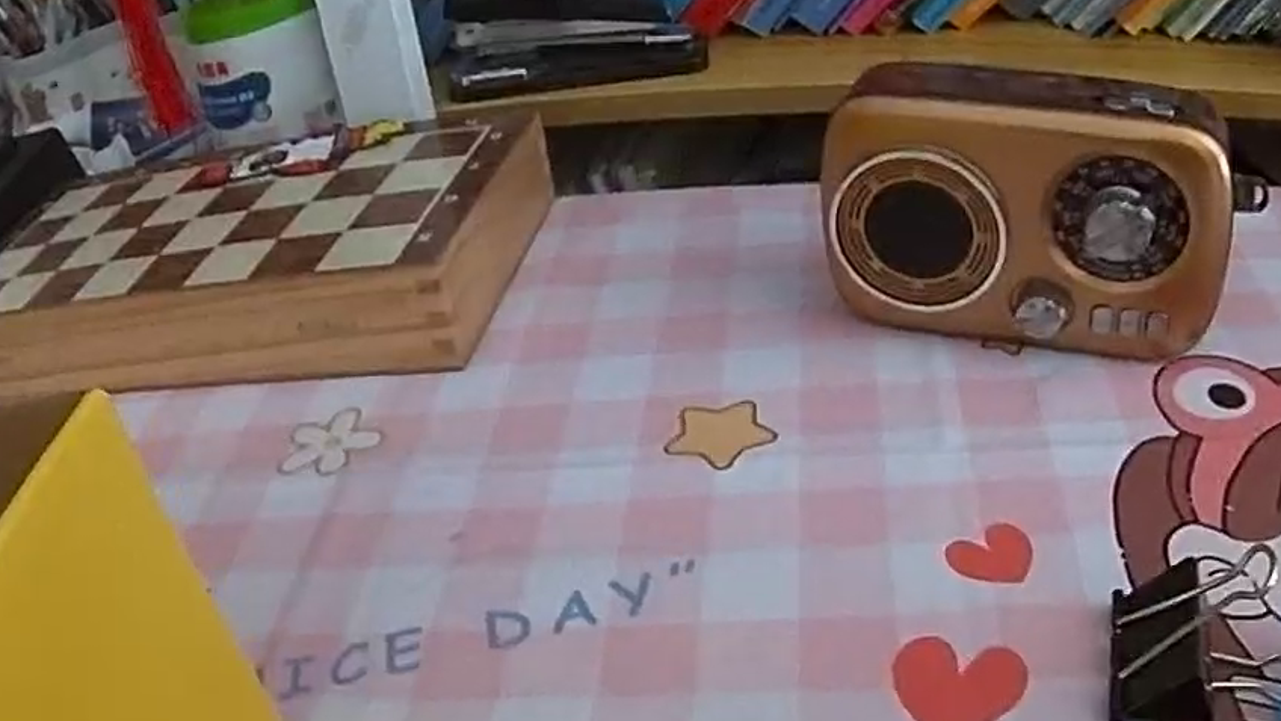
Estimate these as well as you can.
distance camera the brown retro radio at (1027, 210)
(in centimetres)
That's 35.2 centimetres.

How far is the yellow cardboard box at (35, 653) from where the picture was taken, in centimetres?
Maybe 17.0 centimetres.

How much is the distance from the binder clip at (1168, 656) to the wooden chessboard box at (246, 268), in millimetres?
Around 348 millimetres.

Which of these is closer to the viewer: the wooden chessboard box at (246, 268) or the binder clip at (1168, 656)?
That would be the binder clip.

